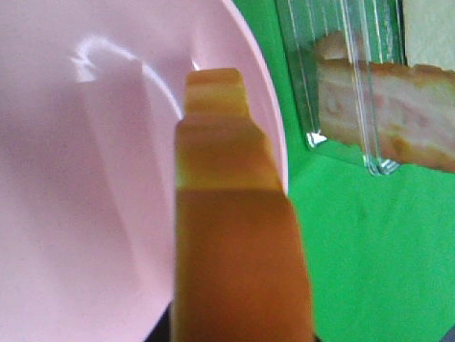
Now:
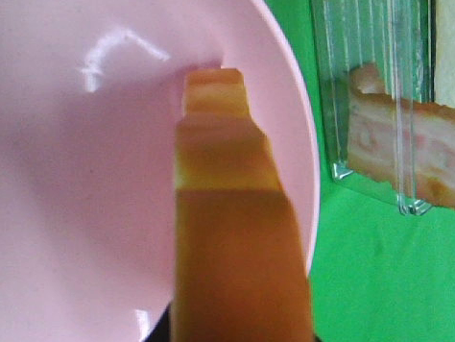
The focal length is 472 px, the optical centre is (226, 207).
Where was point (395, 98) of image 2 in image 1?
[353, 60]
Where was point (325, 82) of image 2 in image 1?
[292, 53]
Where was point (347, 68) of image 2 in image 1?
[312, 38]
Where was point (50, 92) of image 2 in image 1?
[17, 75]
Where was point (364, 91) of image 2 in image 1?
[327, 58]
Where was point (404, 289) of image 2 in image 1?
[393, 254]
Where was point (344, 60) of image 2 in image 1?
[309, 30]
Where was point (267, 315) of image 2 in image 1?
moved
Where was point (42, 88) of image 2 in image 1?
[9, 72]
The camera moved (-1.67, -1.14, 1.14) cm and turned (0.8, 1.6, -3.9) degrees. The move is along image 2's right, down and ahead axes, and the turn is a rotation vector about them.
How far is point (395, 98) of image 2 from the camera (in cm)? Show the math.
Match in image 1: (353, 60)
Lens distortion: small
With the camera's turn undone = (353, 60) rotated by (-0.8, -1.6, 3.9) degrees = (348, 77)
Shift in x = 348 − 395 = -47 px
Pixels from centre = 348 − 226 = 122 px
Depth = (focal length × move right − pixels from centre × move ahead) ÷ shift = (472 × (-1.67) − 122 × 1.14) ÷ (-47) = (-788.24 − 139.08) ÷ (-47) = -927.32 ÷ (-47) = 19.7 cm
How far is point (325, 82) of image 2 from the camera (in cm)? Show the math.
Match in image 1: (292, 53)
Lens distortion: small
With the camera's turn undone = (292, 53) rotated by (-0.8, -1.6, 3.9) degrees = (288, 65)
Shift in x = 288 − 325 = -37 px
Pixels from centre = 288 − 226 = 62 px
Depth = (focal length × move right − pixels from centre × move ahead) ÷ shift = (472 × (-1.67) − 62 × 1.14) ÷ (-37) = (-788.24 − 70.68) ÷ (-37) = -858.92 ÷ (-37) = 23.2 cm
